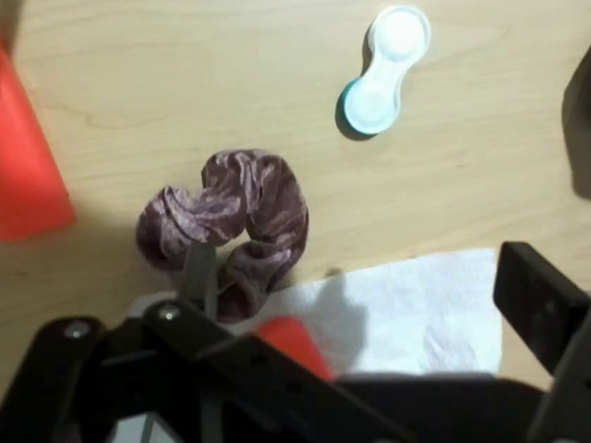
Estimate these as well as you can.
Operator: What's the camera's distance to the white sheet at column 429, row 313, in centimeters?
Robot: 32.2 centimeters
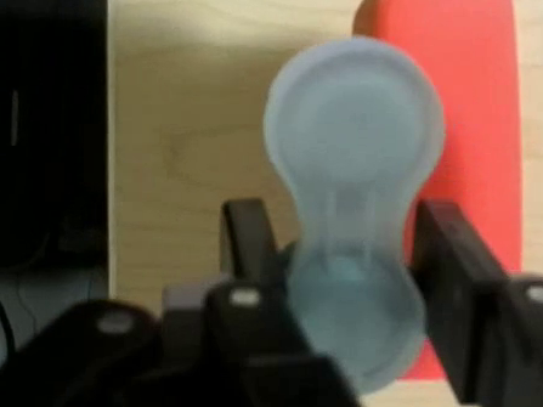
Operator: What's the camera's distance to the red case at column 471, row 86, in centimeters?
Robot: 22.6 centimeters
